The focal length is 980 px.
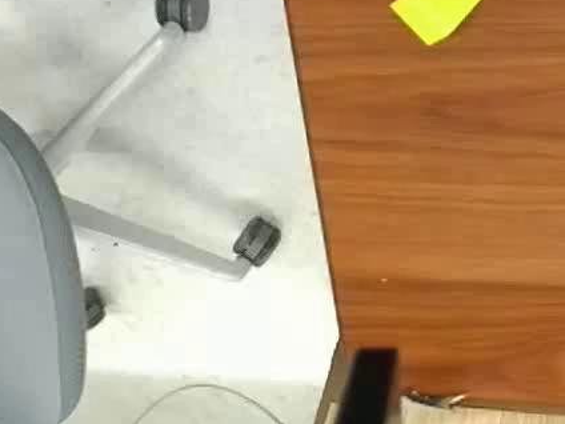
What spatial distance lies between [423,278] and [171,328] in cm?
118.1

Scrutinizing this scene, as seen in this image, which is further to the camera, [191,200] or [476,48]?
[191,200]

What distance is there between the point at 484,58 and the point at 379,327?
204 mm

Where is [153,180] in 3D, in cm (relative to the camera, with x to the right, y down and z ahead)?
(-18.8, -4.6, 158.1)

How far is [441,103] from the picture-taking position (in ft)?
1.789

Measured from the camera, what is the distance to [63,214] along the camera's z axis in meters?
1.107

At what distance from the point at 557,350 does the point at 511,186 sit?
0.402 feet

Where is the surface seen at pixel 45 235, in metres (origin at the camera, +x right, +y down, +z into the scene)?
(-0.237, 0.026, 1.096)

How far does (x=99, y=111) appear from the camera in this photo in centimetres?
138.1

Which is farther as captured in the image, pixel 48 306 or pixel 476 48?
pixel 48 306

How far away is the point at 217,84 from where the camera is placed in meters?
1.450

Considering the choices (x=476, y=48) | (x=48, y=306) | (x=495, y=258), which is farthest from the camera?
(x=48, y=306)

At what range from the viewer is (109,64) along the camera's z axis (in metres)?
1.494

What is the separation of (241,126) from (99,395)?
67.2 centimetres

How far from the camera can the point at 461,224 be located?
581mm

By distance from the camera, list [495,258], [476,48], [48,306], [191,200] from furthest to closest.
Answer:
1. [191,200]
2. [48,306]
3. [495,258]
4. [476,48]

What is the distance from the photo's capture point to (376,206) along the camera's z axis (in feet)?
1.949

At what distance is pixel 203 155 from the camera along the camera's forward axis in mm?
1524

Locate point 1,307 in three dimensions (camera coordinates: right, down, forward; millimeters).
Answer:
(-295, 106, 1155)

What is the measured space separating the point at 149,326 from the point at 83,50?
50.1cm

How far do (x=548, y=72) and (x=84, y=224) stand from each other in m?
0.958

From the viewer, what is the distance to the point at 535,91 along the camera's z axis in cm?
52.3
